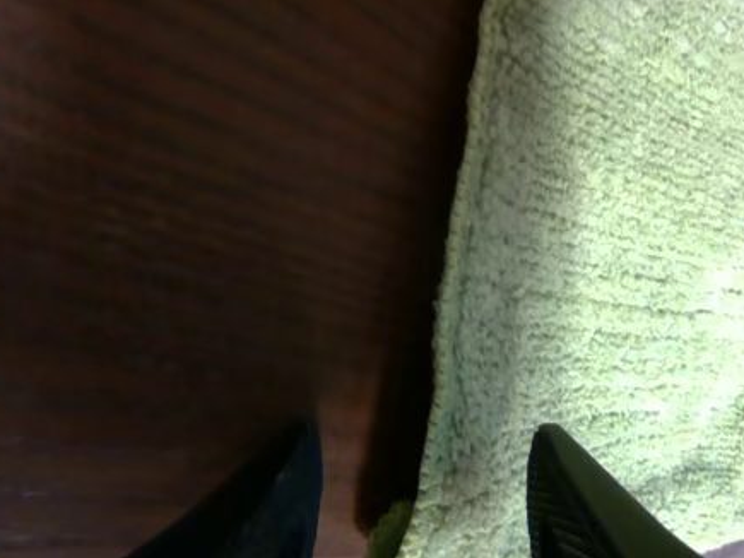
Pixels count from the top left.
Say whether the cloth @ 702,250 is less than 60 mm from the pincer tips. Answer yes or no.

No.

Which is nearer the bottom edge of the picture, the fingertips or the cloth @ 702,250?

The fingertips.

